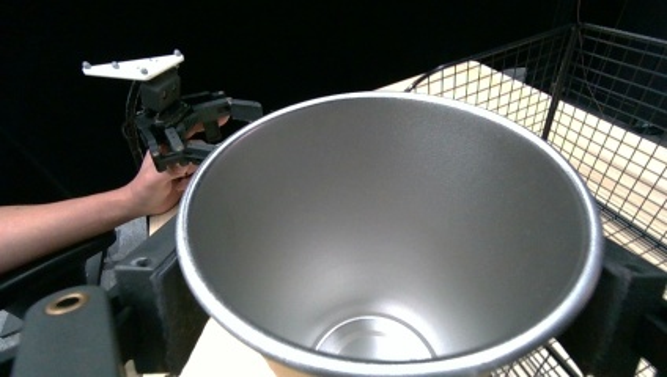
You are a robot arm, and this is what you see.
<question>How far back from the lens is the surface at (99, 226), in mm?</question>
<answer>Close to 424 mm.</answer>
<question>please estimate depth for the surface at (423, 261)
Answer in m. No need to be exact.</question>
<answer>Close to 0.12 m.</answer>
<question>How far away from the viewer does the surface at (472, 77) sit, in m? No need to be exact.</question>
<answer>It's about 0.57 m away.</answer>
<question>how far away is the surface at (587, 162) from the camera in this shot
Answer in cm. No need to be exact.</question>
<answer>Estimated at 39 cm.</answer>
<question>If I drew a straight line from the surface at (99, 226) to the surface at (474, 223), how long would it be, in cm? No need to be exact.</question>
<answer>Best guess: 47 cm.</answer>
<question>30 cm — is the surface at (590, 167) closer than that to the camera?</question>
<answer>No.</answer>
